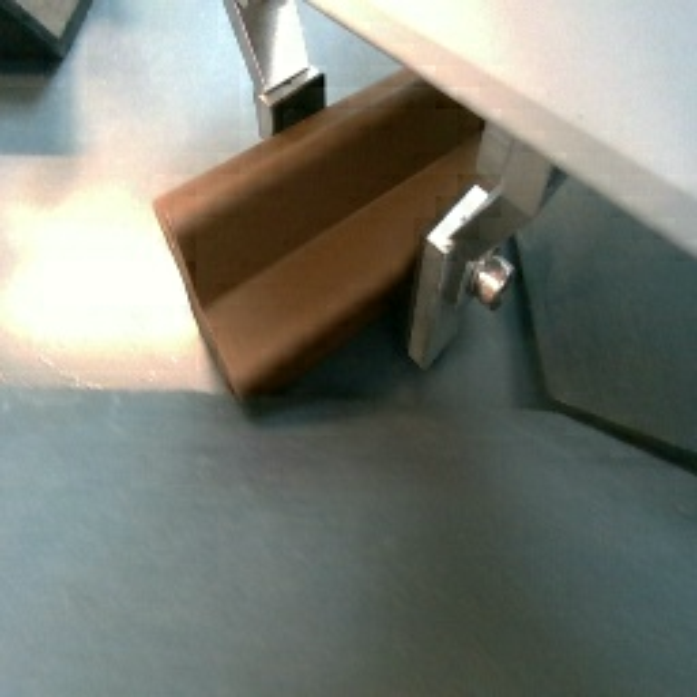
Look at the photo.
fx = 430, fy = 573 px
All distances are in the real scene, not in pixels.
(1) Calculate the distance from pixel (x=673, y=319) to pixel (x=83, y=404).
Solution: 153 millimetres
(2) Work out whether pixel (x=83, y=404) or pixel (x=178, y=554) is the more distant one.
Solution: pixel (x=83, y=404)
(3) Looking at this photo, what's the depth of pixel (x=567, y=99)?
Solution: 64 millimetres
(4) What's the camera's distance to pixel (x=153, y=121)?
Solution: 191 millimetres
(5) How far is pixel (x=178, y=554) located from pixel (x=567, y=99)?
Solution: 79 millimetres
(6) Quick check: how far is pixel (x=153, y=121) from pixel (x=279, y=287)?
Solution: 116 millimetres
